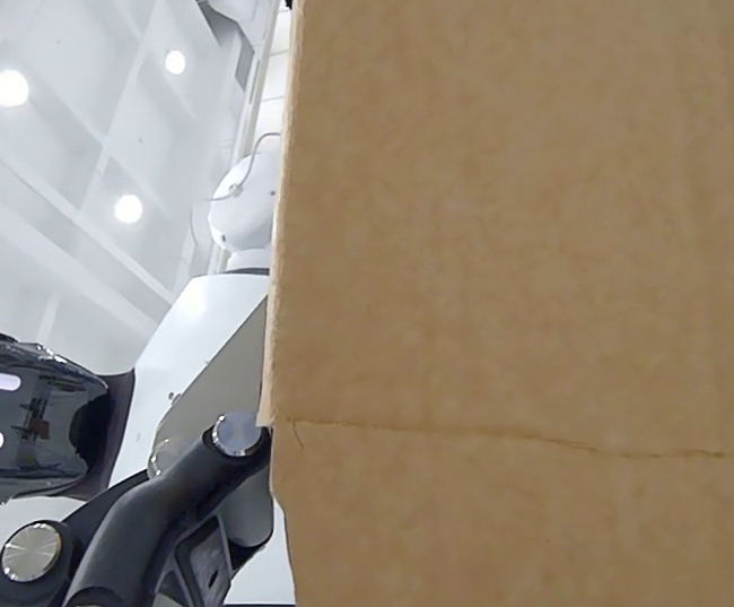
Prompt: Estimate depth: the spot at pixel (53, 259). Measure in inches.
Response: 172.5

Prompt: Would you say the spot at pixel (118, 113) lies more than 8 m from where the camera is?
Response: Nope

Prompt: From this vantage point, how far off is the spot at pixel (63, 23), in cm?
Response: 471.8

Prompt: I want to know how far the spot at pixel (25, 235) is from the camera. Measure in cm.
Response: 415.7

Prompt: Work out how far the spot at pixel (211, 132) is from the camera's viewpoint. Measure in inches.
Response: 251.1

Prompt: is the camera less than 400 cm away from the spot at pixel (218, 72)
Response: Nope

